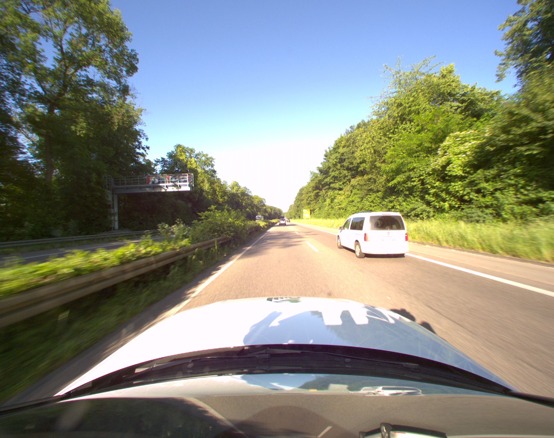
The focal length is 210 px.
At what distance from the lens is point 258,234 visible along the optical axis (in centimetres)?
2030

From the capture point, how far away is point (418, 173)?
1669 centimetres

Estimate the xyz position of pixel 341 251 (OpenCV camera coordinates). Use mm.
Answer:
(2787, 1544, 9536)

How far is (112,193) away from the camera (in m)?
23.4

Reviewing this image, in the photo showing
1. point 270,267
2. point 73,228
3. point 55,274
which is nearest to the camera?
point 55,274

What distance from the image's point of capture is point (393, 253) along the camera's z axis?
650 centimetres

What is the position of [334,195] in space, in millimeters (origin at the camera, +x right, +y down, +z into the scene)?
(12083, -4926, 47069)

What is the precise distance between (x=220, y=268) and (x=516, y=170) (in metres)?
14.3

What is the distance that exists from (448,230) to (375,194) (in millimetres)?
14691

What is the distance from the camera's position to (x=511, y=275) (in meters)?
5.38

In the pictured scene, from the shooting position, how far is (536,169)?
9.61 m

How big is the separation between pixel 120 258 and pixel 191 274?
202cm

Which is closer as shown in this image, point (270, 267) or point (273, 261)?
point (270, 267)

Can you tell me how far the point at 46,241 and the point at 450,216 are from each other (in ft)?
93.2

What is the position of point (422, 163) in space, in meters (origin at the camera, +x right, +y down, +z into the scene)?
(11.57, -4.43, 17.00)

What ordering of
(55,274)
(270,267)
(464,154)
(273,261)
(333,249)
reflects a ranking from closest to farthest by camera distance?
1. (55,274)
2. (270,267)
3. (273,261)
4. (333,249)
5. (464,154)

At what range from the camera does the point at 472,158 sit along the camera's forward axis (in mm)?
12111

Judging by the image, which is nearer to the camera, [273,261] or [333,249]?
[273,261]

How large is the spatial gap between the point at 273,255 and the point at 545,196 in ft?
40.1

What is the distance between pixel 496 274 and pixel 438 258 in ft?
7.03

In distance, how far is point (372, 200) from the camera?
88.4 feet

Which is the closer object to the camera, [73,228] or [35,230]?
[35,230]

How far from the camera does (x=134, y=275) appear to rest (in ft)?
13.2
